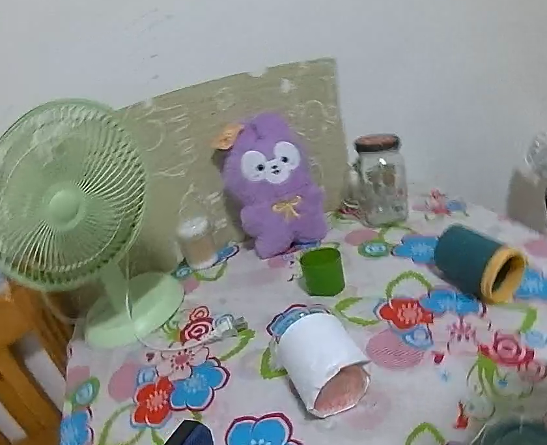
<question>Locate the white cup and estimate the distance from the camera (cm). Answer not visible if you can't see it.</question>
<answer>[321, 361], 30.5 cm</answer>
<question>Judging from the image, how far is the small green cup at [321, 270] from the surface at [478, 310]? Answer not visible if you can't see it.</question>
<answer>About 19.1 cm.</answer>
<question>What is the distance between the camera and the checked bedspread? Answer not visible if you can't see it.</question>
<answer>not visible</answer>
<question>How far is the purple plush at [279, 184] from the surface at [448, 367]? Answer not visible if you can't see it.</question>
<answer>About 37.1 cm.</answer>
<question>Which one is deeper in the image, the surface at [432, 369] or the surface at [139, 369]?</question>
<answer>The surface at [139, 369].</answer>
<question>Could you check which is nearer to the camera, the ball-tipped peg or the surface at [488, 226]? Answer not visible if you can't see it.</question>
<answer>not visible</answer>
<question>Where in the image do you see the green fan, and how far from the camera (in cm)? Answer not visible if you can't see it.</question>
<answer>[64, 194], 39.0 cm</answer>
